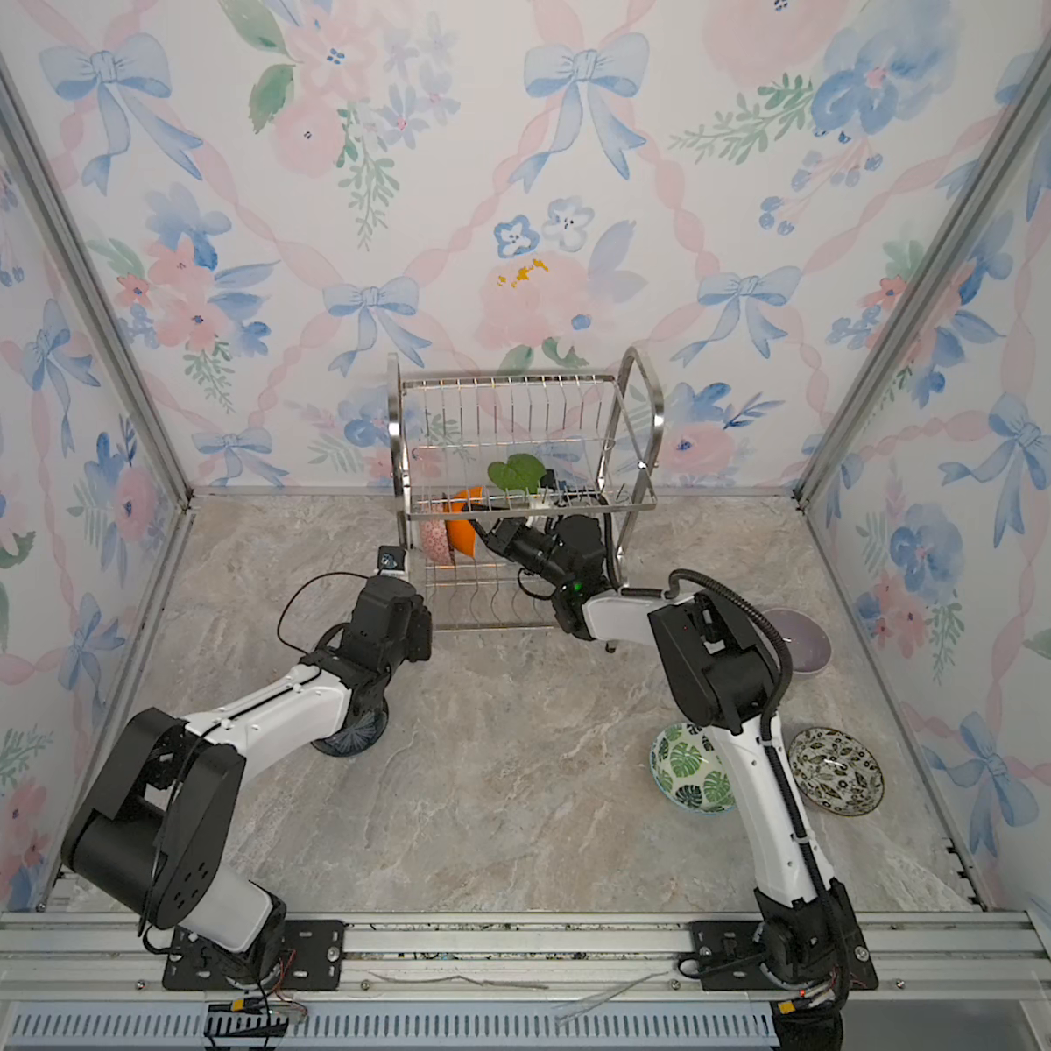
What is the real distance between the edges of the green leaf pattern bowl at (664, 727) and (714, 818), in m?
0.129
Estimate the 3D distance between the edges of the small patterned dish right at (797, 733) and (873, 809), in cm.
12.1
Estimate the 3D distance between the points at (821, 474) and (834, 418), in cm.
11.1
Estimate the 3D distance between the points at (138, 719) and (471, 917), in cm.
50.8
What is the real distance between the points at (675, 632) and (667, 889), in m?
0.362
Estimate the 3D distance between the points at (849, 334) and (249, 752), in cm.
105.7
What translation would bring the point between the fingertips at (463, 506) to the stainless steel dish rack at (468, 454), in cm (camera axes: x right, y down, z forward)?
1.0, -11.2, 21.1
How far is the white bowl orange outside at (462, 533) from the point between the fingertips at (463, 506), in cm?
4.1
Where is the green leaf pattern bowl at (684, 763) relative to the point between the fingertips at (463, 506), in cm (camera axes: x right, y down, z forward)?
30.1, 36.0, -10.0
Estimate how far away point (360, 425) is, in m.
1.156
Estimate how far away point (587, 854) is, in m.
0.832
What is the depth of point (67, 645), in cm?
91.7
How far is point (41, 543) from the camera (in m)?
0.858
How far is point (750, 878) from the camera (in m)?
0.814
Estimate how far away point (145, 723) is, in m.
0.483
